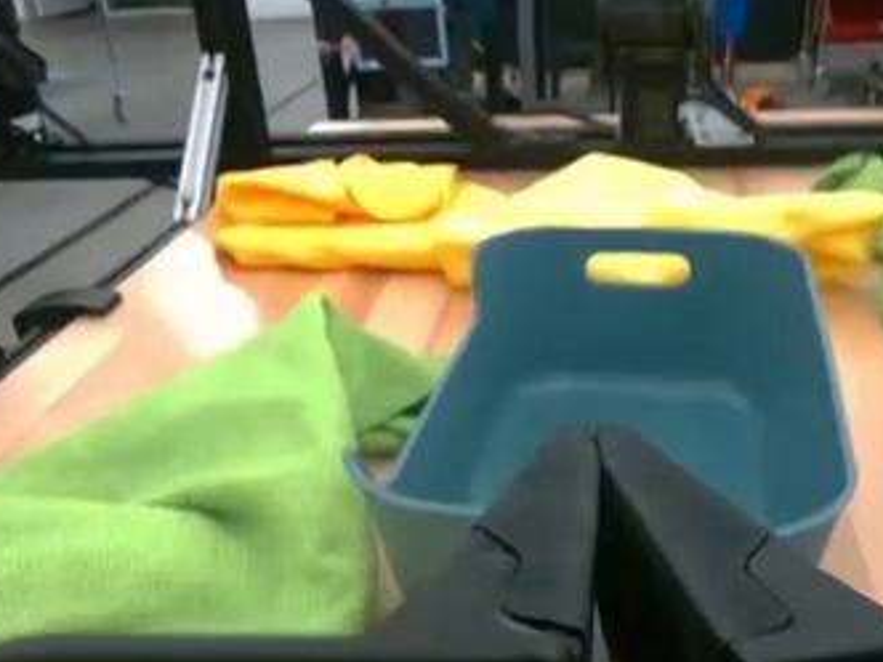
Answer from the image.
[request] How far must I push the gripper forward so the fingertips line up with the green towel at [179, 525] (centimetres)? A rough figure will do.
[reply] 14
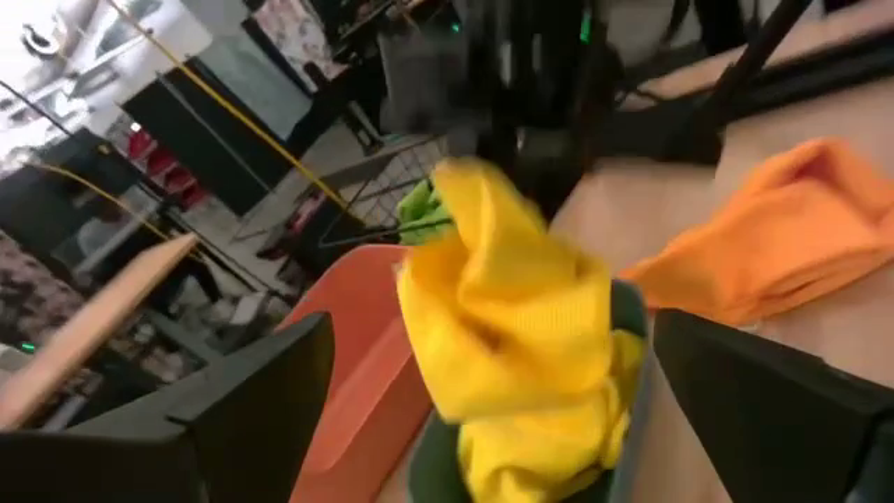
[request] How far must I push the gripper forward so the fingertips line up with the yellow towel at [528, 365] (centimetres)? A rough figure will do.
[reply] 13
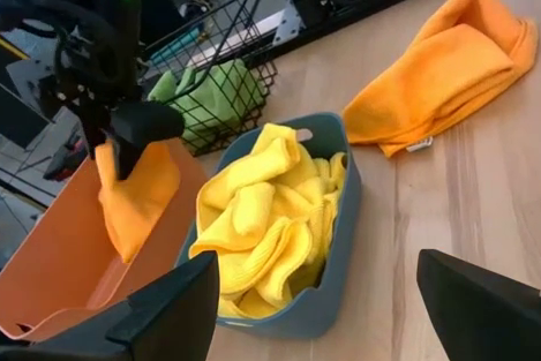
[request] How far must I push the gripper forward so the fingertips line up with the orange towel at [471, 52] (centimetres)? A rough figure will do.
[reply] 31
